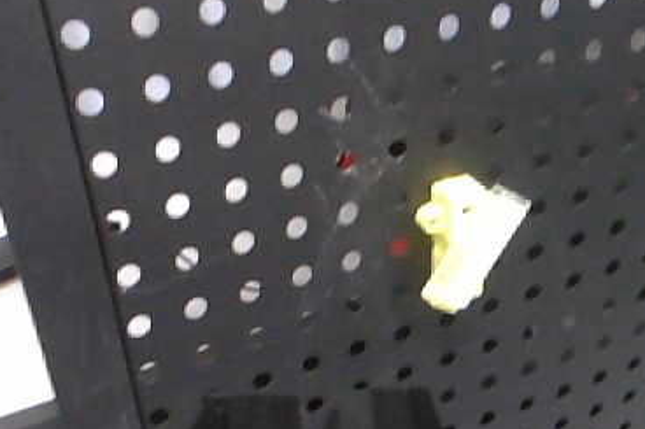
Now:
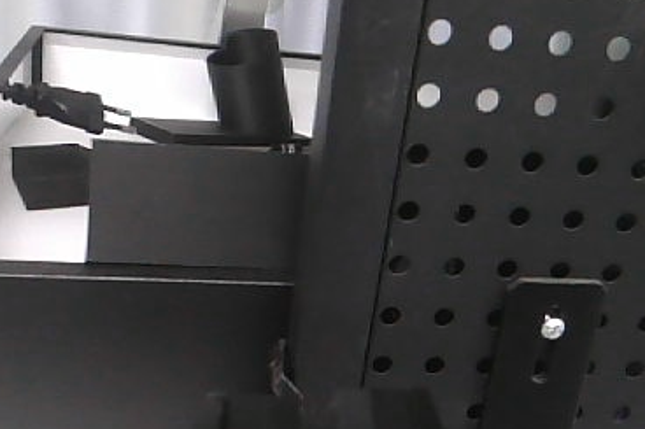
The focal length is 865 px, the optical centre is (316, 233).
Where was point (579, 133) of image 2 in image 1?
[299, 386]
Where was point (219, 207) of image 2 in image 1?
out of view
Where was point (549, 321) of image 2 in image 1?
out of view
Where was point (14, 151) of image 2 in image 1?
out of view
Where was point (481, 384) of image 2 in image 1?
out of view
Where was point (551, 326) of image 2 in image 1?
out of view
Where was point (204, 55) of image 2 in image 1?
out of view
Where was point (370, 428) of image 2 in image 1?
on the gripper
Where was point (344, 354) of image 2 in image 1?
out of view
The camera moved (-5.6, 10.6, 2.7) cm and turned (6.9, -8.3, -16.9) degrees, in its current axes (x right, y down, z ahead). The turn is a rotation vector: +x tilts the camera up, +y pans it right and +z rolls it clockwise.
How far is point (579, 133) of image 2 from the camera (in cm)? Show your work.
In image 1: (299, 386)
Lens distortion: small
With the camera's turn undone = (299, 386) rotated by (-6.9, 8.3, 16.9) degrees = (363, 502)
Disparity in y = 502 - 133 = 369 px
Pixels from centre = 502 - 233 = 269 px
Depth = (focal length * move down - pixels from centre * move ahead) / disparity = (865 * 10.6 - 269 * 2.7) / 369 = (9169 - 726.3) / 369 = 8442.7 / 369 = 22.9 cm
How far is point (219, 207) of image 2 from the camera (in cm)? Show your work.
In image 1: out of view, so can't triangulate
Estimated depth ~ 27.8 cm
